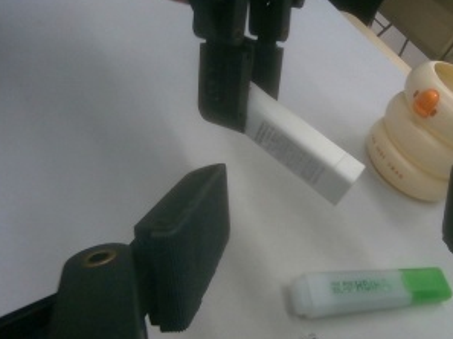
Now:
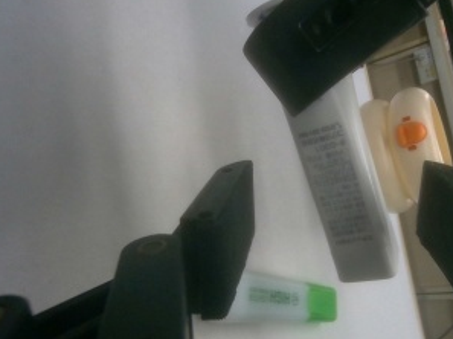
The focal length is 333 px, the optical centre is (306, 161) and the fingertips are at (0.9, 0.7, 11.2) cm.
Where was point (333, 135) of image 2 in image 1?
[266, 129]
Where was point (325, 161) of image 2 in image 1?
[274, 144]
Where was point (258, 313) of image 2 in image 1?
[348, 301]
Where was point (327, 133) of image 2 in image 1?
[263, 130]
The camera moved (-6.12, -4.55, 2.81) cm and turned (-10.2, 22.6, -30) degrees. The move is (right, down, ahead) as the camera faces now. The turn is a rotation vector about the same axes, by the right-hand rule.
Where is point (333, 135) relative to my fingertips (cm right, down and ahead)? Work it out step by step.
In image 1: (266, 129)
Lens distortion: small
Without the rotation = (266, 129) rotated by (10.2, -22.6, 30) degrees = (164, 5)
Shift in x = 164 − 333 = -169 px
Pixels from centre = 164 − 306 = -142 px
Depth = (focal length × move right − pixels from centre × move ahead) / shift = (333 × (-6.12) − (-142) × 2.81) / (-169) = (-2037.96 − (-399.02)) / (-169) = -1638.94 / (-169) = 9.7 cm
Right of the camera = (x − centre x) × depth / focal length = (333 − 306) × 9.7 / 333 = 0.8 cm
Down from the camera = (y − centre y) × depth / focal length = (135 − 161) × 9.7 / 333 = -0.8 cm
Offset = (right, down, depth) − fingertips = (0.8, -0.8, 9.7) − (0.9, 0.7, 11.2) = (-0.1, -1.5, -1.5) cm
Between the fingers? no
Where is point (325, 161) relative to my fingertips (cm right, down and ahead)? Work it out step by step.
In image 1: (274, 144)
Lens distortion: small
Without the rotation = (274, 144) rotated by (10.2, -22.6, 30) degrees = (164, 26)
Shift in x = 164 − 325 = -161 px
Pixels from centre = 164 − 306 = -142 px
Depth = (focal length × move right − pixels from centre × move ahead) / shift = (333 × (-6.12) − (-142) × 2.81) / (-161) = (-2037.96 − (-399.02)) / (-161) = -1638.94 / (-161) = 10.2 cm
Right of the camera = (x − centre x) × depth / focal length = (325 − 306) × 10.2 / 333 = 0.6 cm
Down from the camera = (y − centre y) × depth / focal length = (161 − 161) × 10.2 / 333 = 0.0 cm
Offset = (right, down, depth) − fingertips = (0.6, 0.0, 10.2) − (0.9, 0.7, 11.2) = (-0.3, -0.7, -1.0) cm
Between the fingers? yes
